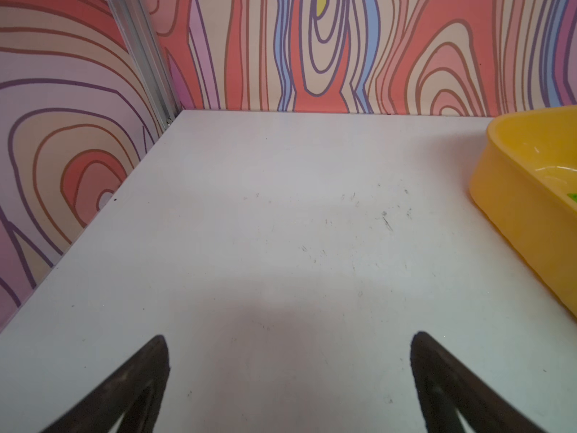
For the TCP to reach the yellow container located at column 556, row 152, what translation is needed in the TCP frame? (in metres) -> 0.294m right, 0.025m up and 0.194m forward
